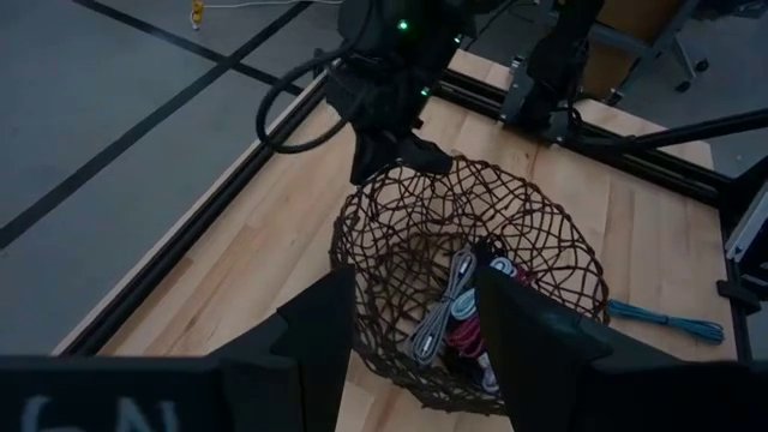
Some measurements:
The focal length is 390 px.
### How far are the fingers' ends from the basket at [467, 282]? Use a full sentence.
The straight-line distance between the gripper tips and the basket at [467, 282] is 40.2 cm.

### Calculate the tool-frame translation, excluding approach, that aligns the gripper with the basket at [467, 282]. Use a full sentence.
The in-plane displacement from the gripper axis to the basket at [467, 282] amounts to 9.1 cm to the right and 19.0 cm down.

